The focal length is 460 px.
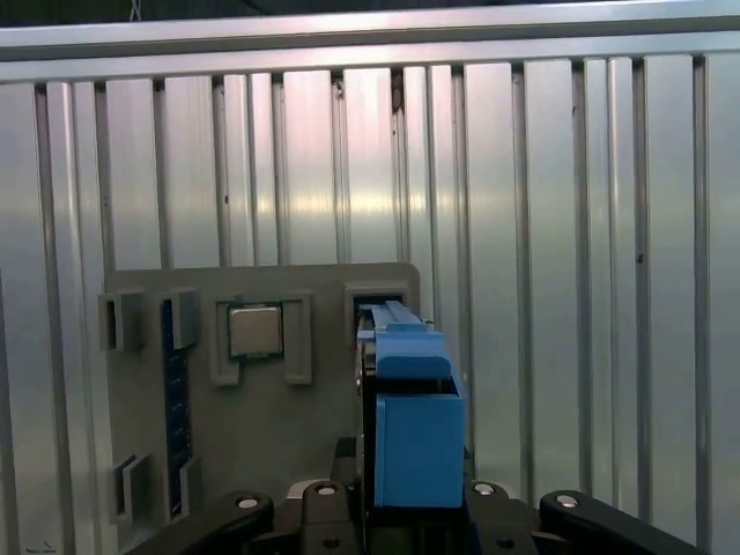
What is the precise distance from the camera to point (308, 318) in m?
0.294

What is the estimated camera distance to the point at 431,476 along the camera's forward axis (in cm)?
10.7

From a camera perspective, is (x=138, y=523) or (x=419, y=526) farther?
(x=138, y=523)

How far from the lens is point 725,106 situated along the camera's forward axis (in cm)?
30.3

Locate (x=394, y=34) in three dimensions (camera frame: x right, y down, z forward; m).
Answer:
(0.018, -0.165, 0.303)

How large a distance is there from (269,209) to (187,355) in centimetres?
11.1

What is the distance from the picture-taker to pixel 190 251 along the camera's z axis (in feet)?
1.015

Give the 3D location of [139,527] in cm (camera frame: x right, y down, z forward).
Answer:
(-15.4, 16.6, 30.7)

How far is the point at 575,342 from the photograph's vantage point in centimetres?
31.0

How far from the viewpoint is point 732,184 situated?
0.999ft

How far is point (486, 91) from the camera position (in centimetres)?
30.4

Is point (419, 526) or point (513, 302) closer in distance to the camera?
point (419, 526)

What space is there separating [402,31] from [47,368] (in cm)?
33.2

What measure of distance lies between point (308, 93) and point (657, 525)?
1.244 feet

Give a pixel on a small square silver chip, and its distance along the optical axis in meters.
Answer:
(254, 331), 0.293 meters

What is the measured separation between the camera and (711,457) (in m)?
0.311

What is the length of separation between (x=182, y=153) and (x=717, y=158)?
0.360m
